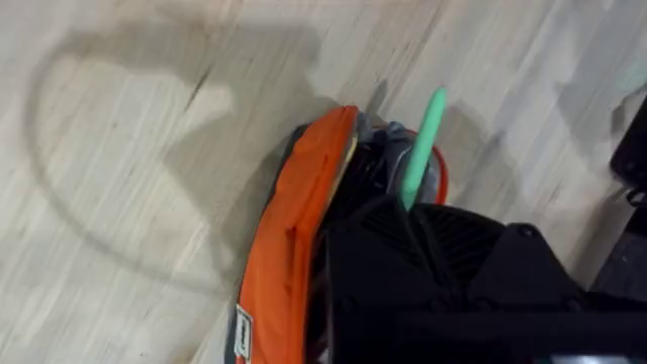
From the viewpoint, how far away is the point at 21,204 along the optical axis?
0.241 metres

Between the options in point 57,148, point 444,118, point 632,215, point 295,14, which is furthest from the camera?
point 632,215

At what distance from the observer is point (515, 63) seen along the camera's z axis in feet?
1.115

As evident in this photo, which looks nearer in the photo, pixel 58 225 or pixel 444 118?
pixel 58 225

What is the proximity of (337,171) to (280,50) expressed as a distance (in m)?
0.126

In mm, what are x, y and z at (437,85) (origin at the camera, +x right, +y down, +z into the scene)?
(101, -87, 320)

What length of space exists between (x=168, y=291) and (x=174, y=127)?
12.1 cm

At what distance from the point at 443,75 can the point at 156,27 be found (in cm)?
23.0

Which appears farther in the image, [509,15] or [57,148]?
[509,15]

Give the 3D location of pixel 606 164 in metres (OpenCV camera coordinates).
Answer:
(0.301, -0.023, 0.388)

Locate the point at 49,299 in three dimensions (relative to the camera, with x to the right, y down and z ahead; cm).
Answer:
(-18.6, 7.8, 25.3)

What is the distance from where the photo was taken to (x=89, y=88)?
24.5cm

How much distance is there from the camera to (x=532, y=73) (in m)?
0.347

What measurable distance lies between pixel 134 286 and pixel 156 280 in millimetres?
15

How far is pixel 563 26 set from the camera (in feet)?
1.149

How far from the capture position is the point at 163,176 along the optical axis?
0.867ft

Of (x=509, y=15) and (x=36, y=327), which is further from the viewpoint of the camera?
(x=509, y=15)

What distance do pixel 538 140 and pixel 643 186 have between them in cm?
13.2

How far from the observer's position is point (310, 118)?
291mm

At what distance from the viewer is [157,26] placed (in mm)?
253

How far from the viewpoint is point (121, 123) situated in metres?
0.253

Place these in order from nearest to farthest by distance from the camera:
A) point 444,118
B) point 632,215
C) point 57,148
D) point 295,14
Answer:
point 57,148
point 295,14
point 444,118
point 632,215

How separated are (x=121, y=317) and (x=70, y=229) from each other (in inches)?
2.89
